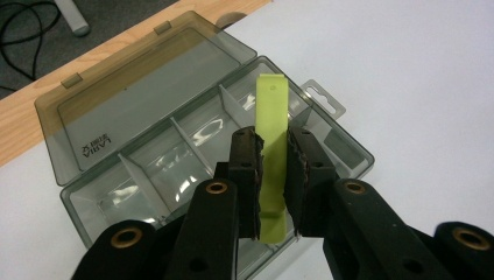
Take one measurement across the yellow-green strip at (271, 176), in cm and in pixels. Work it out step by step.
Physical span ~ 6.6 cm
Endpoints: (271, 74), (271, 244)
Span in pixels = 244 - 74 = 170 px
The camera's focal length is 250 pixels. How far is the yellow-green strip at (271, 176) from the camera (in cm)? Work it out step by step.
Distance from the camera = focal length * physical span / span in pixels = 250 * 6.6 / 170 = 9.7 cm
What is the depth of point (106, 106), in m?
0.25
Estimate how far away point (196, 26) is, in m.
0.29
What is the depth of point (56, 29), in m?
1.17
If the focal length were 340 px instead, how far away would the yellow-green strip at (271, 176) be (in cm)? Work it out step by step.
Distance from the camera = focal length * physical span / span in pixels = 340 * 6.6 / 170 = 13.2 cm
